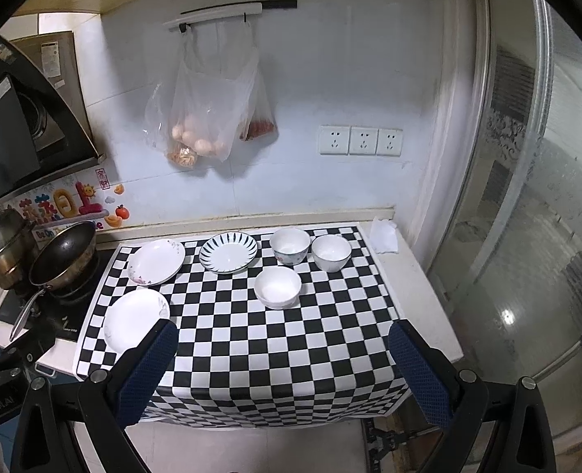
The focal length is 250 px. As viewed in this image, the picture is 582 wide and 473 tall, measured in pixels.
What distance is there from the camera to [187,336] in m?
0.517

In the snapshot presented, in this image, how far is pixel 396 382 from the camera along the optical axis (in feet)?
1.450

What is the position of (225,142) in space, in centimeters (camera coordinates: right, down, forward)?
(-16.1, -23.4, 58.2)

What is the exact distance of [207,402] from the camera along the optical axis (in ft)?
1.406

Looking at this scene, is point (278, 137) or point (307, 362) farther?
point (278, 137)

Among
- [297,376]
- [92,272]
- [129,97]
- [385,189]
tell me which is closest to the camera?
[297,376]

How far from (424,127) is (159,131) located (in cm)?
74.9

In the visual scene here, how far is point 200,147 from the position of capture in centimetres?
57.3

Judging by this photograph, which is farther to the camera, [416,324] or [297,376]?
[416,324]

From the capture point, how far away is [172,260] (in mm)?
718

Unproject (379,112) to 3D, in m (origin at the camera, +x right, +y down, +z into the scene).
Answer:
(0.255, -0.356, 0.629)

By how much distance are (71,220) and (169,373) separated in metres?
0.767

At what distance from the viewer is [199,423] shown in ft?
1.836

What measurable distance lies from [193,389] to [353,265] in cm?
52.2

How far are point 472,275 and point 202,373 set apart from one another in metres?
0.734

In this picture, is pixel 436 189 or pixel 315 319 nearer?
pixel 315 319

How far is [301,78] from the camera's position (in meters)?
0.559

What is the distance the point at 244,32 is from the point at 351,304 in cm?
71.7

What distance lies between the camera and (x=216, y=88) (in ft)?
1.631

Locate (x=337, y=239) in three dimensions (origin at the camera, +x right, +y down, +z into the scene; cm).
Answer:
(13.0, 0.7, 69.6)

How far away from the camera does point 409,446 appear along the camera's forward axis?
70.8 cm

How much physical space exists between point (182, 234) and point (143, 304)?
30.2 cm

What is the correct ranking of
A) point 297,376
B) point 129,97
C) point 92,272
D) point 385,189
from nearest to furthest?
point 297,376, point 129,97, point 92,272, point 385,189
